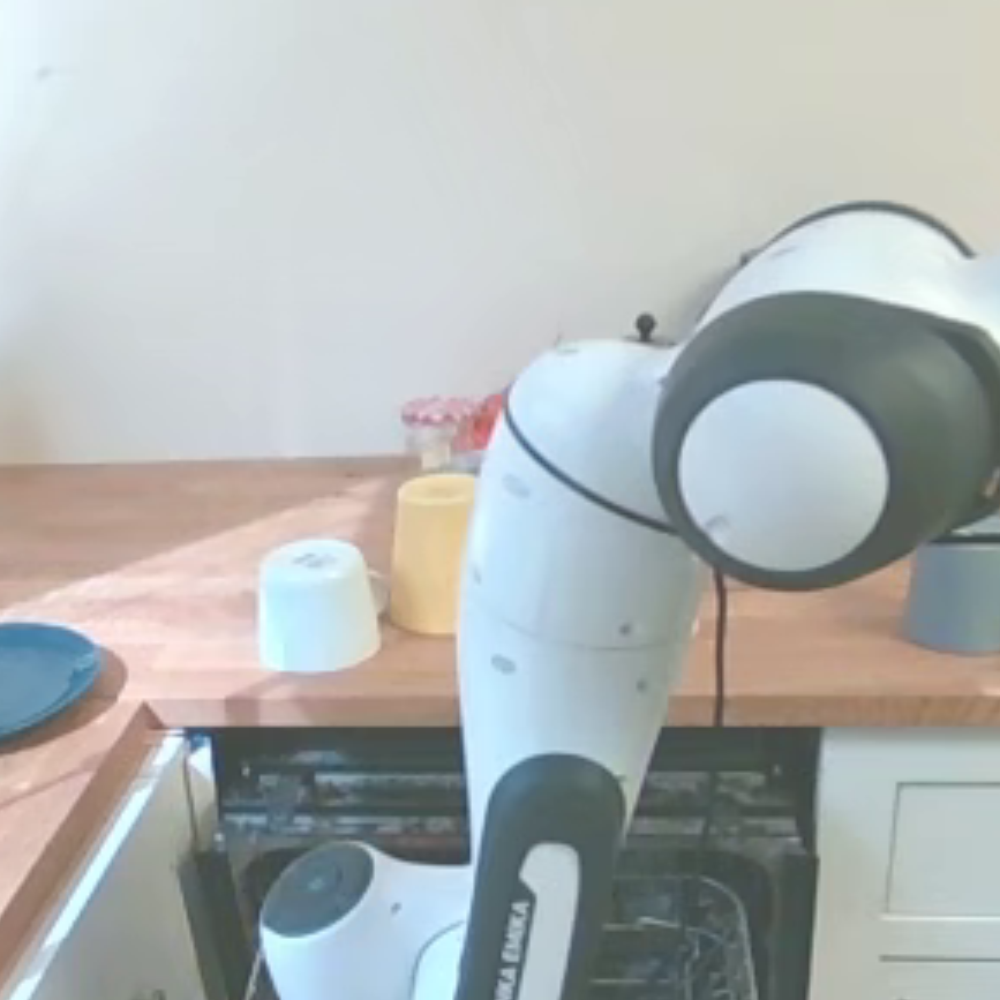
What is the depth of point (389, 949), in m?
0.756
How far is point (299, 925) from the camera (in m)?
0.740
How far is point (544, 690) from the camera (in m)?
0.621
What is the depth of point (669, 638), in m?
0.628
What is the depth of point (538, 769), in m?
0.615
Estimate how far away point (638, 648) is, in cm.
61.9
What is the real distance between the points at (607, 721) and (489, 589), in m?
0.079
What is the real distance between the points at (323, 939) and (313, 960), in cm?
1.4
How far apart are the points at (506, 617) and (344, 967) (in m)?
0.235
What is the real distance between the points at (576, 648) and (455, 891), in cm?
20.5
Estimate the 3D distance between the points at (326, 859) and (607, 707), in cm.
22.2
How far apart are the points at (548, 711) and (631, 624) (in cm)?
5.4
